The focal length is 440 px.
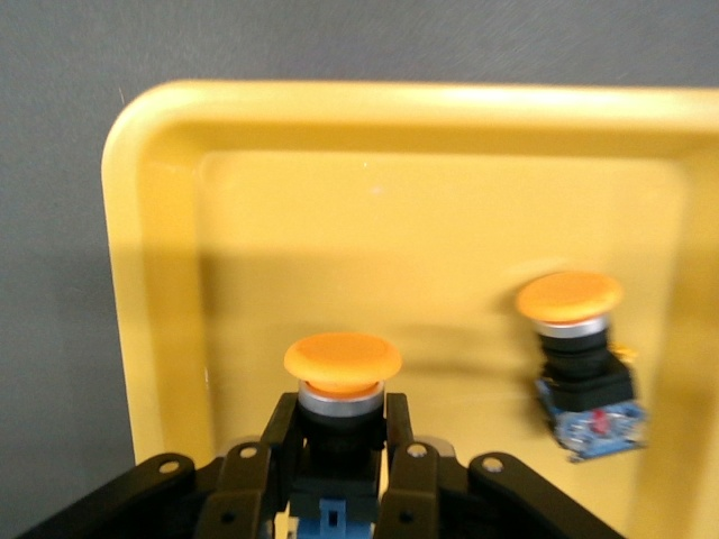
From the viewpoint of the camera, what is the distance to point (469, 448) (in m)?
0.222

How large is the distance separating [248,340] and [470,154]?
0.135m

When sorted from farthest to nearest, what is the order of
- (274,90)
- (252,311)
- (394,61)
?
(252,311) → (394,61) → (274,90)

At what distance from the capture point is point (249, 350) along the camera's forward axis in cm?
21.4

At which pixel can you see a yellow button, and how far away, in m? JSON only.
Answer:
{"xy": [343, 376], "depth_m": 0.135}

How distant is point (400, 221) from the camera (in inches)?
7.73

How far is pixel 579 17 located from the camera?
0.176 meters

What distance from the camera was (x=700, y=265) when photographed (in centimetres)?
18.7

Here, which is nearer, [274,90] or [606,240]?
[274,90]

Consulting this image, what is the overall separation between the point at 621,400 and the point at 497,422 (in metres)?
0.060

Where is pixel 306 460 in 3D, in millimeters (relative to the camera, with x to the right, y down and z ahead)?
(-18, 62, 142)

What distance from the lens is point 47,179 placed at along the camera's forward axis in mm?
202

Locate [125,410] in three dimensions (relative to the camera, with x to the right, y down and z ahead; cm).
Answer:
(-12.6, 7.4, 22.9)

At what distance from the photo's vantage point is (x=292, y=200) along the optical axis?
7.71 inches

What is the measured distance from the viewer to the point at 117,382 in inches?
8.88

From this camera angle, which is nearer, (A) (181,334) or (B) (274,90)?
(B) (274,90)

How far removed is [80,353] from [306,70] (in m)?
0.181

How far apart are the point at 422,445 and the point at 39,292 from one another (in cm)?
20.6
